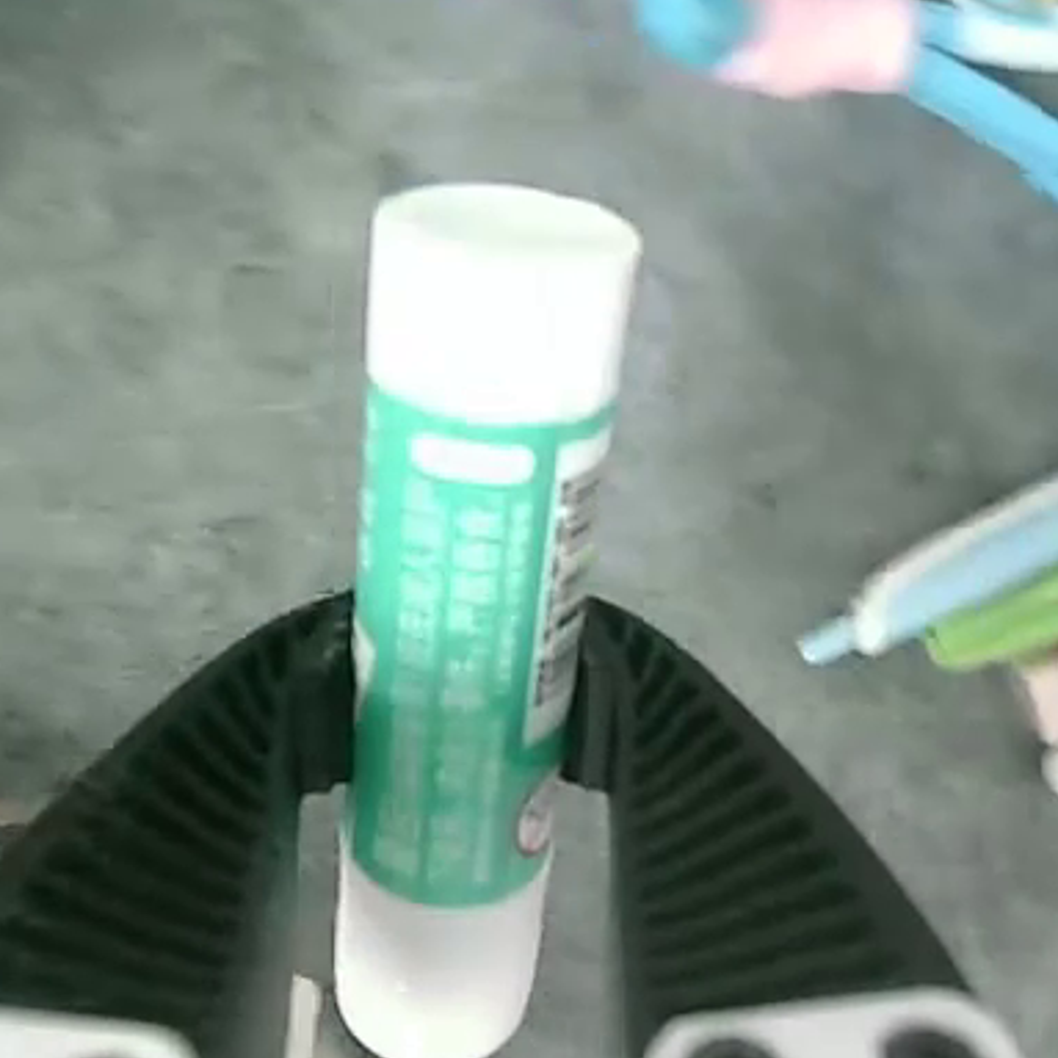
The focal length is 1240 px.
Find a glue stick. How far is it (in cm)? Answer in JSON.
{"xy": [501, 285], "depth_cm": 9.8}
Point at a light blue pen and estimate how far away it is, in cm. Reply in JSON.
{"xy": [973, 562], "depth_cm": 23.0}
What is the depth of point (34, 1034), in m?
0.072
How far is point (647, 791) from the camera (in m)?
0.104
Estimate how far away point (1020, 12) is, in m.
0.199
